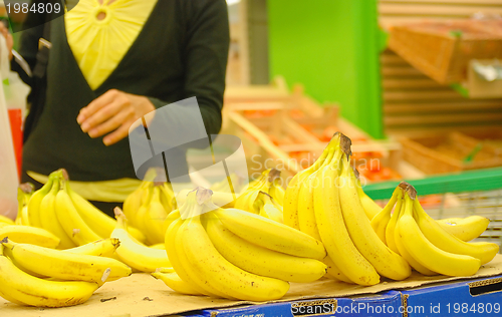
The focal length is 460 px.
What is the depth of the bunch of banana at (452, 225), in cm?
100.5
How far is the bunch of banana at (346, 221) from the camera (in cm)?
84.7
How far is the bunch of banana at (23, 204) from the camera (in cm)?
118.6
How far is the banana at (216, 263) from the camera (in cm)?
75.8
